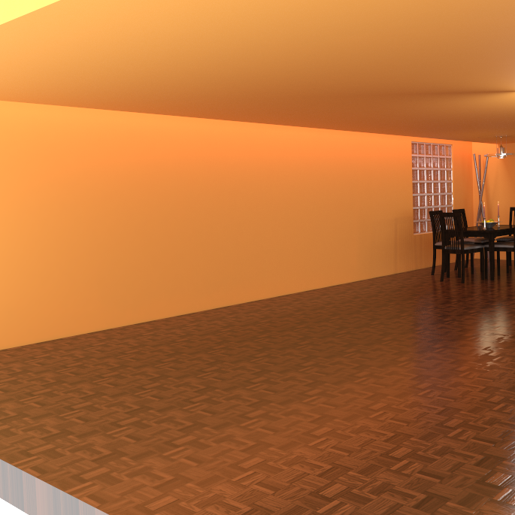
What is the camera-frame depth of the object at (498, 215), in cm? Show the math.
Edge pixels: (498, 202), (498, 225)
Actual size across the view ≈ 29.6 cm
Size in pixels = 225 - 202 = 23 px
Focal length ≈ 670 px
Distance from the camera = focal length × actual size / size in pixels = 670 × 29.6 / 23 = 862.3 cm
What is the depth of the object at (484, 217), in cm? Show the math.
Edge pixels: (484, 202), (485, 229)
Actual size across the view ≈ 32.5 cm
Size in pixels = √((485 - 484)² + (229 - 202)²) = 27 px
Distance from the camera = focal length × actual size / size in pixels = 670 × 32.5 / 27 = 806.5 cm
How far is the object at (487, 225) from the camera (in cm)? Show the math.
Edge pixels: (475, 226), (500, 225)
Actual size across the view ≈ 30.6 cm
Size in pixels = √((500 - 475)² + (226 - 225)²) = 25 px
Distance from the camera = focal length × actual size / size in pixels = 670 × 30.6 / 25 = 820.1 cm
